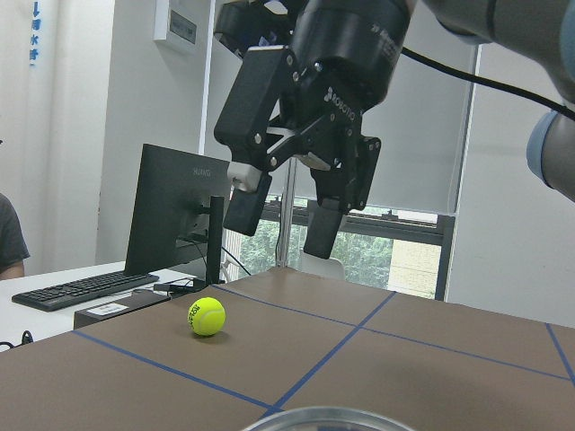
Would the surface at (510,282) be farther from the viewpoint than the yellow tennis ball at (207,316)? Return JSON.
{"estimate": true}
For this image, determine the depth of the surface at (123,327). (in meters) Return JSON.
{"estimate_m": 0.76}
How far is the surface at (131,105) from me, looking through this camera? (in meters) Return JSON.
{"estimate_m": 2.39}
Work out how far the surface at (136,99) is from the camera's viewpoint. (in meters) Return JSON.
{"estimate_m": 2.41}
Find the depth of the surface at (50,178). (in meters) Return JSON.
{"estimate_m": 2.40}
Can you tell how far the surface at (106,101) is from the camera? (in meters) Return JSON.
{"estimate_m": 2.23}
